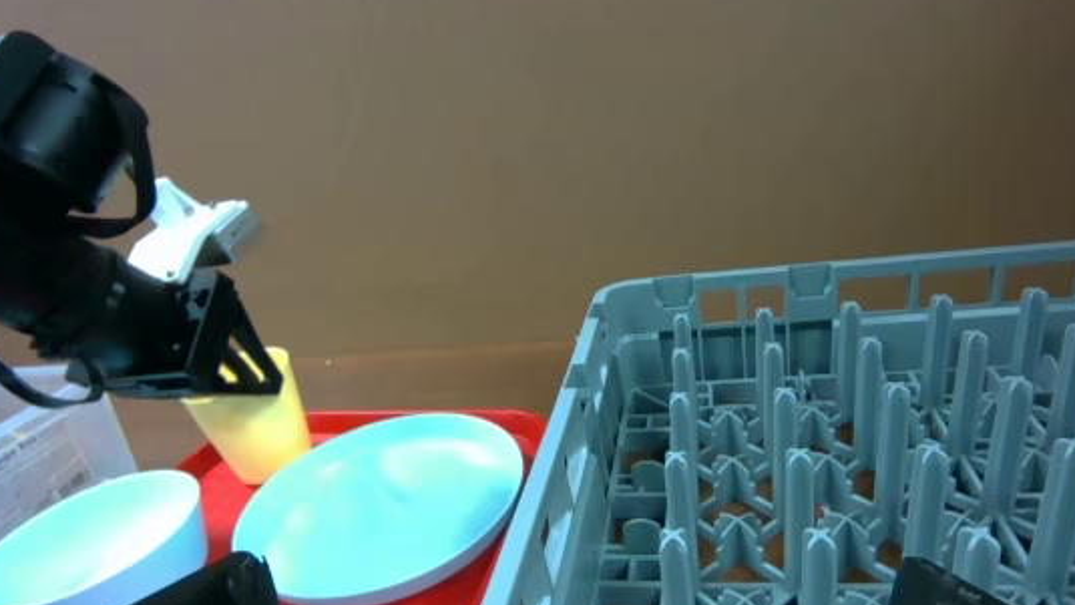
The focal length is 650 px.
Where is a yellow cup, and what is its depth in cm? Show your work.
Position in the image: (254, 429)
Opposite edges: (215, 446), (299, 394)
Size in pixels = sqrt((299 - 215)^2 + (446 - 394)^2) = 99 px
Physical size ≈ 6.7 cm
Depth = focal length * physical size / size in pixels = 650 * 6.7 / 99 = 44.0 cm
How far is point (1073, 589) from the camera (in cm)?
28.5
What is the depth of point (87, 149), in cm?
31.7
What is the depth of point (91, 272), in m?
0.326
